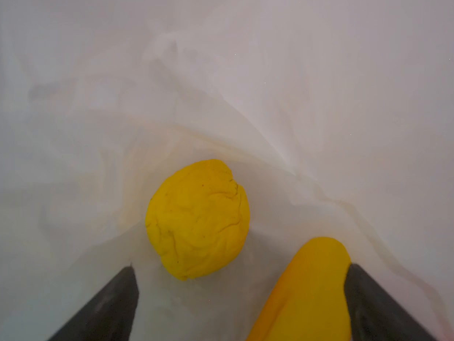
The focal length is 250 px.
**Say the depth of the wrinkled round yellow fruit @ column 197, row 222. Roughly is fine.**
It's roughly 15 cm from the lens.

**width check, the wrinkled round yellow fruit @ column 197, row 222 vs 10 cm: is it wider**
No

